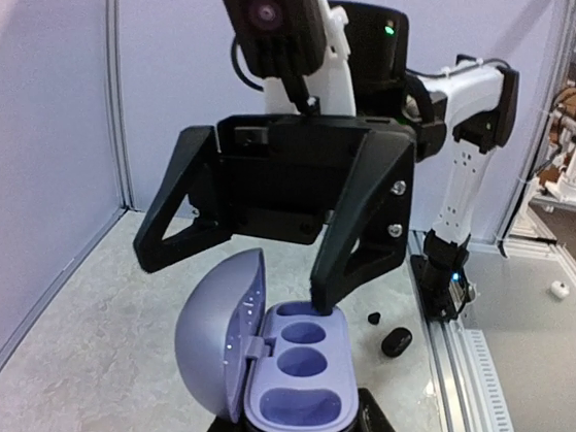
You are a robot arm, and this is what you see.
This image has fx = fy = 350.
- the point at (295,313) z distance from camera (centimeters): 11.0
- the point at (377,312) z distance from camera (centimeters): 60.9
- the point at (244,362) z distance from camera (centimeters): 8.2
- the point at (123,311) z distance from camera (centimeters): 56.9
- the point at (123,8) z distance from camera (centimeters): 66.0
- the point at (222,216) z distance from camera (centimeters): 18.7
